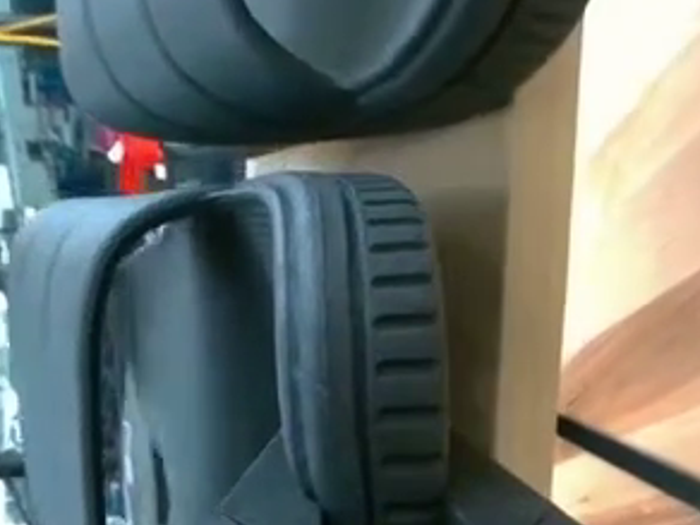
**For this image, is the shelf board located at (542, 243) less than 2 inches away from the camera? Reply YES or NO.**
NO

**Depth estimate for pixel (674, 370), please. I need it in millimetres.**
305 millimetres

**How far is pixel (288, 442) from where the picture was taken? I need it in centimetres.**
8.4 centimetres

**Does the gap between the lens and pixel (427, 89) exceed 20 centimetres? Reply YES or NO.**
NO

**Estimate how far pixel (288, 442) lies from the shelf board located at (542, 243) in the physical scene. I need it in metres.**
0.065 metres

